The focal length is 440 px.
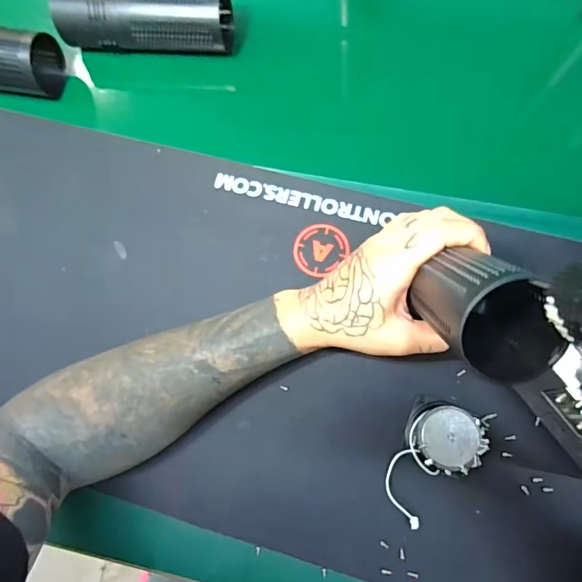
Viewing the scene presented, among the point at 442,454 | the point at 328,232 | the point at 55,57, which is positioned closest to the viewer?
the point at 442,454

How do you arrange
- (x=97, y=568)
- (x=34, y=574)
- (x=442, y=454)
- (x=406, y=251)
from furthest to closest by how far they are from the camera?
(x=97, y=568) → (x=34, y=574) → (x=442, y=454) → (x=406, y=251)

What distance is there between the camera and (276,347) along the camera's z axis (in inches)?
12.23

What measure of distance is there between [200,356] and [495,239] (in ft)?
1.024

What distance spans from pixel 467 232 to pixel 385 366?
128 millimetres

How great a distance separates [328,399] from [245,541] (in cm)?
12.5

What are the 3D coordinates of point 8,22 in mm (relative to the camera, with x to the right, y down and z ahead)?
(-783, -744, 1277)

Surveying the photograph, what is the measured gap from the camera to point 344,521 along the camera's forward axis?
1.058 feet

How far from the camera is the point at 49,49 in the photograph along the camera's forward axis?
1.545 ft

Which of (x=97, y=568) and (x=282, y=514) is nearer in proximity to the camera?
(x=282, y=514)

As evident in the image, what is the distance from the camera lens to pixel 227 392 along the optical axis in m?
0.320

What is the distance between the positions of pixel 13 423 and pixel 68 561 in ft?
3.059

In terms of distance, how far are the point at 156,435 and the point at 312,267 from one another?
0.182 m

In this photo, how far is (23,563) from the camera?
0.232 m

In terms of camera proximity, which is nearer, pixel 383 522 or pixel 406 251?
pixel 406 251

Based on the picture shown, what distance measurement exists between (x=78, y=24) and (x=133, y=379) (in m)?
0.371

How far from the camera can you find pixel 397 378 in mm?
343

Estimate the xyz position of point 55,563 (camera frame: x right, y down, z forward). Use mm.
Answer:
(-517, 599, 948)

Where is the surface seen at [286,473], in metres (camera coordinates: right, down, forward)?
(-0.003, 0.143, 0.336)

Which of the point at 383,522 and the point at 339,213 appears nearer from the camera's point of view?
the point at 383,522

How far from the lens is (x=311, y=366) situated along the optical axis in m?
0.354

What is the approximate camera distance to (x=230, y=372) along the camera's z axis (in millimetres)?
309

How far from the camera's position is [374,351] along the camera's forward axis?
0.975 feet
